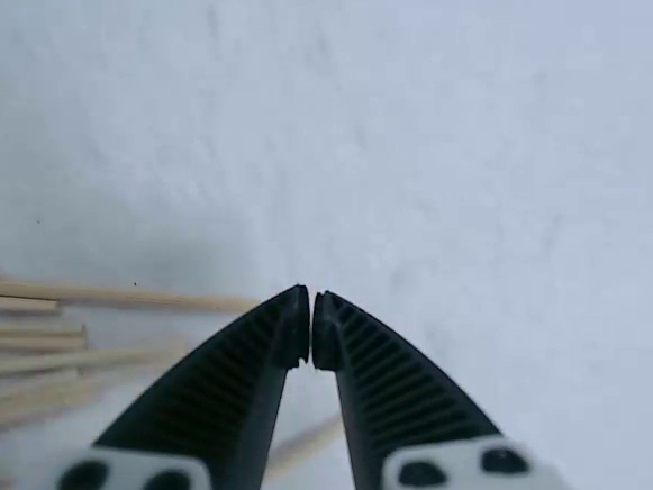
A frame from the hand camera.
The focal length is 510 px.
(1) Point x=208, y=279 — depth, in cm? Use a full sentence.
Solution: The distance from the camera to point x=208, y=279 is 19.6 cm.
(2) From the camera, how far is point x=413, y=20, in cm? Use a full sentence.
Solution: The depth of point x=413, y=20 is 18.4 cm.
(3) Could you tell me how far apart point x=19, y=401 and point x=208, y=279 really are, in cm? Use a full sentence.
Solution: A straight line from point x=19, y=401 to point x=208, y=279 would be 9.0 cm long.
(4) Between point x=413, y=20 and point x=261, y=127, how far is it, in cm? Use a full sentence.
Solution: In the real scene, point x=261, y=127 and point x=413, y=20 are separated by 6.8 cm, point to point.
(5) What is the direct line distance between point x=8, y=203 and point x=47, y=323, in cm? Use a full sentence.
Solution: The direct distance between point x=8, y=203 and point x=47, y=323 works out to 4.8 cm.
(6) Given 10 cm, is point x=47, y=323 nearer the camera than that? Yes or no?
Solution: no
